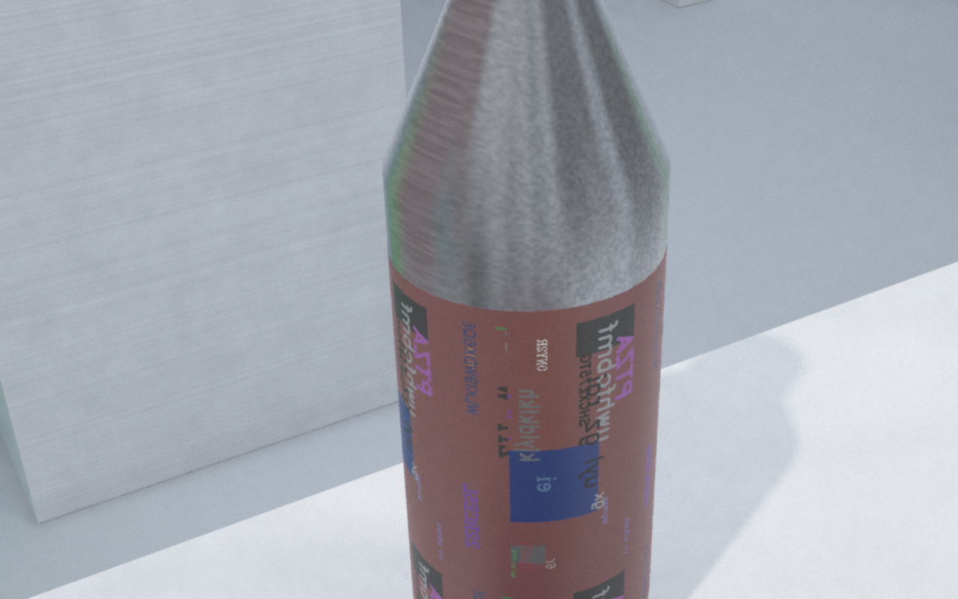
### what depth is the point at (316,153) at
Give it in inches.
56.3 in

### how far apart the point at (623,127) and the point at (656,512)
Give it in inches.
6.0 in

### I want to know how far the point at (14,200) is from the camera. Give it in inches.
50.5 in

